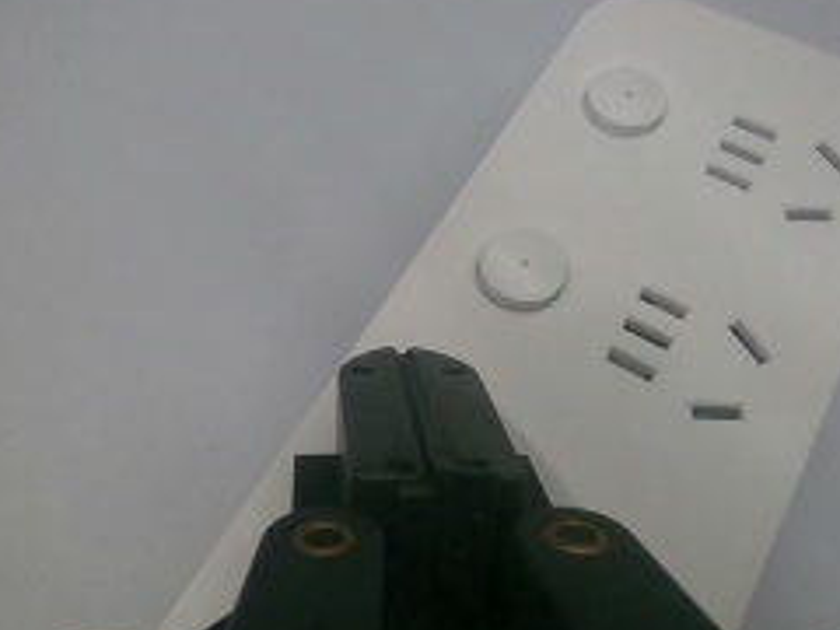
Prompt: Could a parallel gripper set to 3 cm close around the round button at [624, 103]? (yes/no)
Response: Yes

